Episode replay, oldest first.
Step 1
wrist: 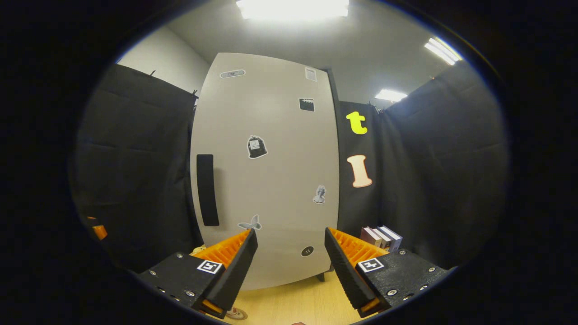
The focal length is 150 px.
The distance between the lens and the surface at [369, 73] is 608 millimetres.
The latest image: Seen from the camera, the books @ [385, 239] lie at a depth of 133 millimetres.
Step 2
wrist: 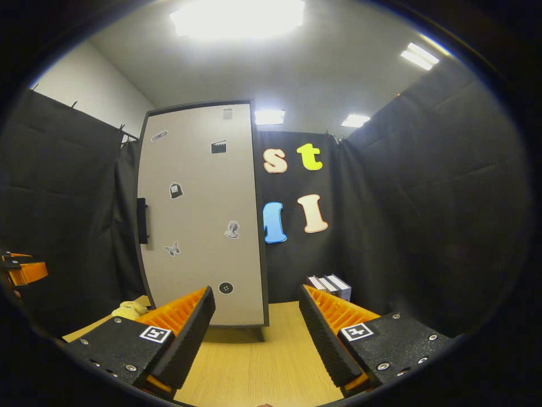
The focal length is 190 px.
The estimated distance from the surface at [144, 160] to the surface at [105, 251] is 294 millimetres.
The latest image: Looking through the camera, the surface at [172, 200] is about 150 millimetres away.
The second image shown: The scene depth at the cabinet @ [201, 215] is 152 millimetres.
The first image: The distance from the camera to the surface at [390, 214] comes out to 298 millimetres.
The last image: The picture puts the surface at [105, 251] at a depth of 250 millimetres.
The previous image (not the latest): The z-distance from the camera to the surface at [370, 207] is 339 millimetres.
